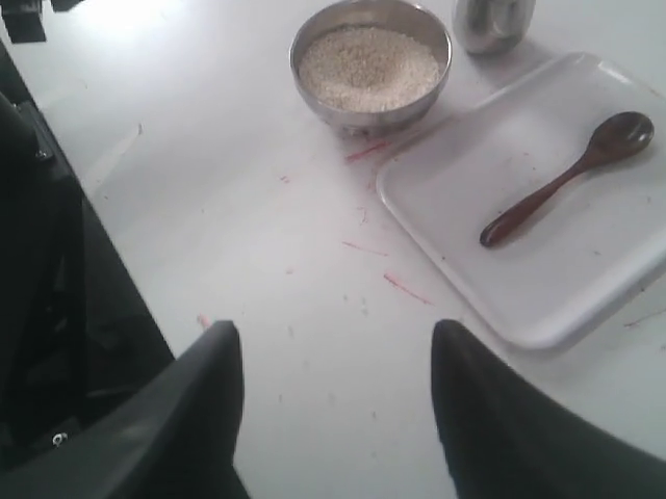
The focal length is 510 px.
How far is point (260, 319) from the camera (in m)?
0.410
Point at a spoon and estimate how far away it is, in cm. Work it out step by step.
Position in the image: (562, 181)
Edge pixels: (494, 219), (649, 119)
Apparent size = sqrt((649 - 494)^2 + (219 - 119)^2) = 184 px
Real size: about 16.4 cm
Depth = focal length * real size / apparent size = 510 * 16.4 / 184 = 45.5 cm
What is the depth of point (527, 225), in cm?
43.2
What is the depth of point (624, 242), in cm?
41.8
